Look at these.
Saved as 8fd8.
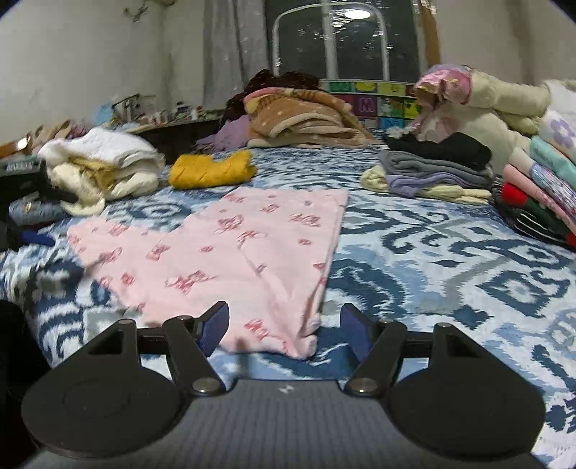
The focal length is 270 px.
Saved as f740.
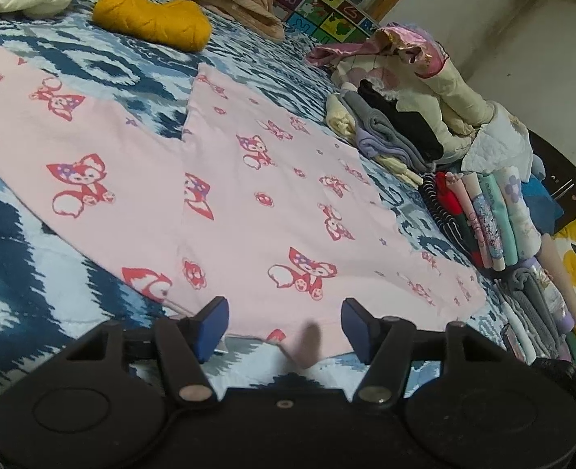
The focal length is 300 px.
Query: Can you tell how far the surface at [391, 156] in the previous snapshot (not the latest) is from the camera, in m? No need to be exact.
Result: 0.45 metres
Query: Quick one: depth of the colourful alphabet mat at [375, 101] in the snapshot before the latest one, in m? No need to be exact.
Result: 1.54 metres
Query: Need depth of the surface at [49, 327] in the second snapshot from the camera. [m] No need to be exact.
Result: 0.09 metres
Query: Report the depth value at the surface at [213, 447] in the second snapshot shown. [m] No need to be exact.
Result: 0.04 metres
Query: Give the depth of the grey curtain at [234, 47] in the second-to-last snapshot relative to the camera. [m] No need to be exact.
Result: 1.60 metres
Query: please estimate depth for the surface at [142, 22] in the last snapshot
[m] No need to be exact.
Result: 0.30 metres
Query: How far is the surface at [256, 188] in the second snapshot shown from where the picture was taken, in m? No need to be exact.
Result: 0.24 metres
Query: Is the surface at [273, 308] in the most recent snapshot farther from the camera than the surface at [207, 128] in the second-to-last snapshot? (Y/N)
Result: N
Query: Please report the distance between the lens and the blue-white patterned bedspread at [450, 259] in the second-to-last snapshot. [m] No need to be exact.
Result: 0.26 metres
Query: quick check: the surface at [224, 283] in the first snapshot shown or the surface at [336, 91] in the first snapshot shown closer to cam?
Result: the surface at [224, 283] in the first snapshot shown
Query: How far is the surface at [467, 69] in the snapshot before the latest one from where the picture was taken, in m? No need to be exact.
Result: 0.59 metres
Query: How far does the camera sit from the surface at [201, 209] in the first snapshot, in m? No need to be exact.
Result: 0.44 metres
